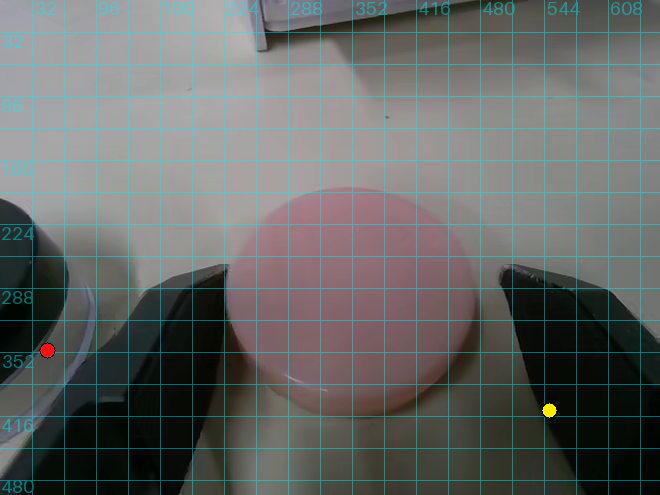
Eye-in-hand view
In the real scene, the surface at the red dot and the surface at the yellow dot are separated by 4 in, point to point.
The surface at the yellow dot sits 3 in from the camera.
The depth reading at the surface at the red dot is 3 in.
